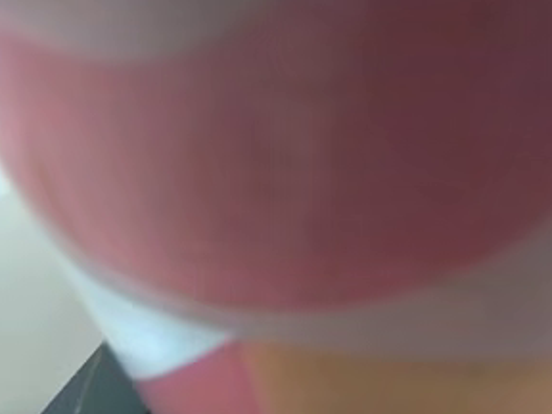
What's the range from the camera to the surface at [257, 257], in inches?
I'd say 1.7 inches.

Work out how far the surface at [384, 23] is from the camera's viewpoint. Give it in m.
That's 0.036 meters.

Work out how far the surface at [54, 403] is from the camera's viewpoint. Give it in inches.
2.7 inches or so.

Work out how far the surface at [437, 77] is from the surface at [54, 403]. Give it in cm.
They're about 4.8 centimeters apart.

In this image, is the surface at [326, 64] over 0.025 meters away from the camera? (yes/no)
Yes.

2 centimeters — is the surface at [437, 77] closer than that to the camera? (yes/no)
No.

